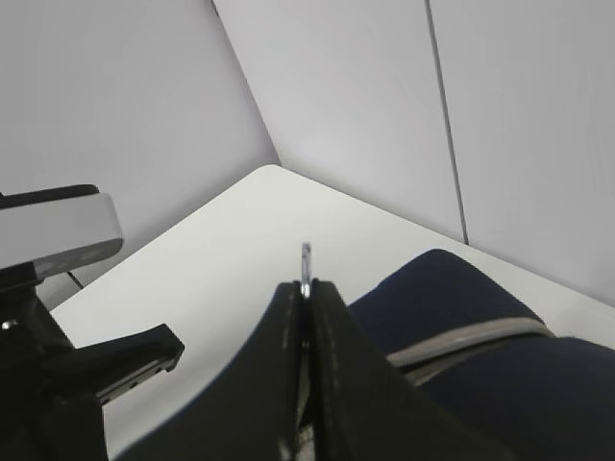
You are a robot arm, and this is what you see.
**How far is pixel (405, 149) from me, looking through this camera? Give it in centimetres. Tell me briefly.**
Its depth is about 51.6 cm.

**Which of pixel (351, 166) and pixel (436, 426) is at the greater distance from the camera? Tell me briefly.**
Pixel (351, 166), it's more distant.

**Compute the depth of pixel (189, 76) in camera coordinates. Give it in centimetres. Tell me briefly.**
The camera is 70.8 cm from pixel (189, 76).

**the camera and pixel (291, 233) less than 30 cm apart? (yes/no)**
No

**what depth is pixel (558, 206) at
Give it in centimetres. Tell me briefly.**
The depth is 39.6 cm.

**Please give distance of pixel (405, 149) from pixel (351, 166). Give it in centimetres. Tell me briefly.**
approx 13.0 cm

